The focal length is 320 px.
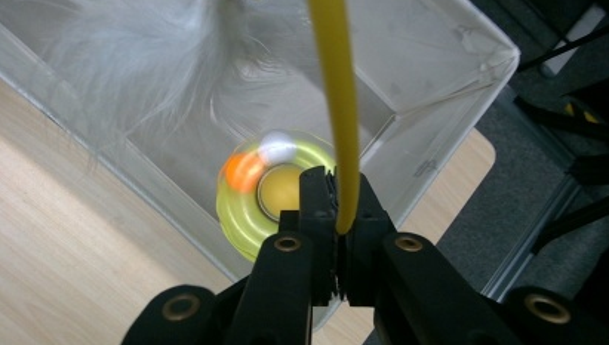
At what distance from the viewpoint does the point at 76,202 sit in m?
0.368

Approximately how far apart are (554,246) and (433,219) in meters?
1.105

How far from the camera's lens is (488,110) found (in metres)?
1.196

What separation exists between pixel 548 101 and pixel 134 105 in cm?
149.7

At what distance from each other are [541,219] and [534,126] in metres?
0.352

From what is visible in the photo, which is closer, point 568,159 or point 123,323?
point 123,323

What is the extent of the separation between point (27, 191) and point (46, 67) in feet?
0.486

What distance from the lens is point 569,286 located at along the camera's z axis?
120.8 cm

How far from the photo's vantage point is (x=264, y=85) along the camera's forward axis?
0.411m

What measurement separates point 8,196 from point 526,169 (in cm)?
144.2

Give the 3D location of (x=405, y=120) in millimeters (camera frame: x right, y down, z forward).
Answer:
(130, -67, 416)

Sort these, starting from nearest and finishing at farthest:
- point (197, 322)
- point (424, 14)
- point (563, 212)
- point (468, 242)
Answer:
1. point (197, 322)
2. point (424, 14)
3. point (468, 242)
4. point (563, 212)

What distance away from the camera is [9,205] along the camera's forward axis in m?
0.356

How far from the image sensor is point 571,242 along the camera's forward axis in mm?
1225

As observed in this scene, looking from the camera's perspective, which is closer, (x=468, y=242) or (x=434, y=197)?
(x=434, y=197)

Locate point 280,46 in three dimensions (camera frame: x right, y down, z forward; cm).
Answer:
(-3.1, -16.4, 41.8)

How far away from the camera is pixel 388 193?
0.279 metres

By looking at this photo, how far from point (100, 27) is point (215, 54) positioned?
14.0cm

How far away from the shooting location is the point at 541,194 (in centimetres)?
120.8

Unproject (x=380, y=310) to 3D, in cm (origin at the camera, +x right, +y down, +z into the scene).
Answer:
(1.8, 3.3, 7.6)

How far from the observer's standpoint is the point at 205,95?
0.398 m

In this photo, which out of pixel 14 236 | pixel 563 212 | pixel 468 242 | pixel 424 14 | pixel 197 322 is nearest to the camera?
pixel 197 322

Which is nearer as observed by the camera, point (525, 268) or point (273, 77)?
point (273, 77)
